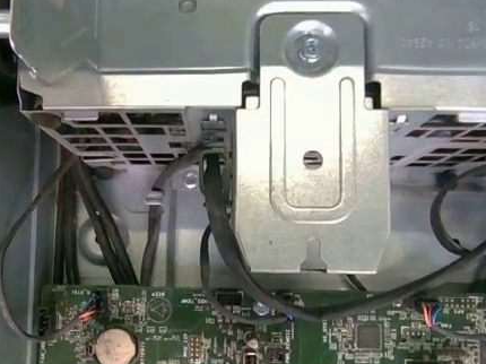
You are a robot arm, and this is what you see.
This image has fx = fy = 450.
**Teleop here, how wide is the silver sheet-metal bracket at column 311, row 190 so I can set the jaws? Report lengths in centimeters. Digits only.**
4.8

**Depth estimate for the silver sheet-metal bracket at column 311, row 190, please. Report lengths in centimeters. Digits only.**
14.1

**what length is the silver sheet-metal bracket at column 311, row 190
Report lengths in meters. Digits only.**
0.082

